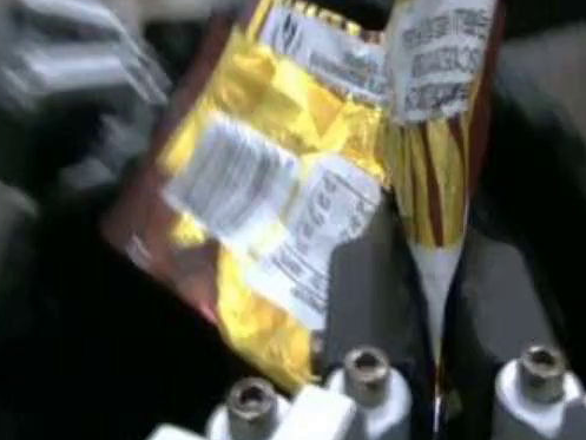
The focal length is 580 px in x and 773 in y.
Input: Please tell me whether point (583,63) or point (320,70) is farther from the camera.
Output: Point (583,63).
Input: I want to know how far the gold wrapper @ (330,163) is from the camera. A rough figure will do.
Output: Approximately 17 cm.
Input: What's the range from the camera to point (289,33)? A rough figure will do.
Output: Approximately 20 cm.
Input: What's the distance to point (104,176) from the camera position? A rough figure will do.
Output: Approximately 25 cm.
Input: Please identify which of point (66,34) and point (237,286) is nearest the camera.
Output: Point (237,286).
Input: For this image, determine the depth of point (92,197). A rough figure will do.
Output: Approximately 25 cm.
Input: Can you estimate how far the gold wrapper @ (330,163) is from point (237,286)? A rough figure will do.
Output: Approximately 4 cm.
